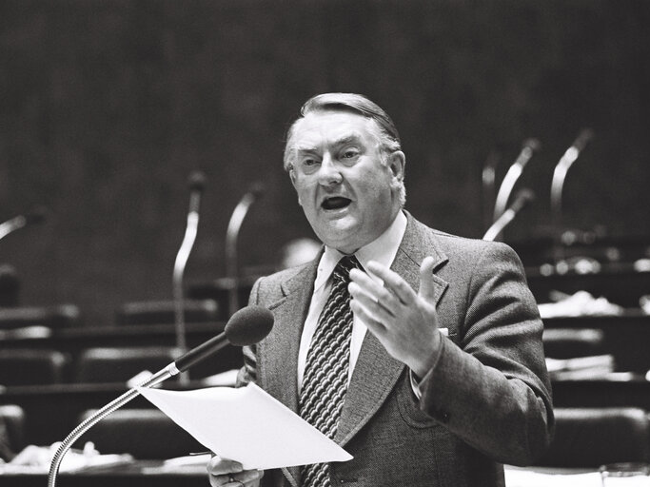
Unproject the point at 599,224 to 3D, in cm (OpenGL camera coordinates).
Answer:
(300, 20, -2222)

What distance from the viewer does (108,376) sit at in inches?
392

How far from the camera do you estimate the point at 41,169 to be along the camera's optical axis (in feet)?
66.6

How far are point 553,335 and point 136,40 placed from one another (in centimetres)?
1224

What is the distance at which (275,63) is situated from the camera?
839 inches

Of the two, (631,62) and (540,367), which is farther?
(631,62)

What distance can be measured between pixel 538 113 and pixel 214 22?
3.74m

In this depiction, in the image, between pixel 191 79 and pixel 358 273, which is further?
pixel 191 79

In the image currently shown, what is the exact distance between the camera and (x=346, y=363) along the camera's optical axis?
4.20 m

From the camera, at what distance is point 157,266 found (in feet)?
68.0

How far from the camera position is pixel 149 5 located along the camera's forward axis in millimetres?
20816

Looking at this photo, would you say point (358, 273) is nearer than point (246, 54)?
Yes

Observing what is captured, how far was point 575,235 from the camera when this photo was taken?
20127 millimetres

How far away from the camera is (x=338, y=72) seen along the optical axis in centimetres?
2145

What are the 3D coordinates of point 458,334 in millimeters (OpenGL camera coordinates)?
(265, -181, -4045)

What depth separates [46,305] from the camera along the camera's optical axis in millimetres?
20200

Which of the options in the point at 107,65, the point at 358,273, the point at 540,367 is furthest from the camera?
the point at 107,65

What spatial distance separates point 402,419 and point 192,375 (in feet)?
24.3

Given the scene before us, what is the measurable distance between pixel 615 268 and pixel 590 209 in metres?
7.58

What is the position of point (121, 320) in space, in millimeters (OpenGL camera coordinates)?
(-1470, -553, -14646)

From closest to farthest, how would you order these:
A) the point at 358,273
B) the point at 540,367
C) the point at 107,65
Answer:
the point at 358,273 → the point at 540,367 → the point at 107,65

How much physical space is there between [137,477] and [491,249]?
1655 millimetres

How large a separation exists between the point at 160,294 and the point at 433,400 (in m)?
17.3
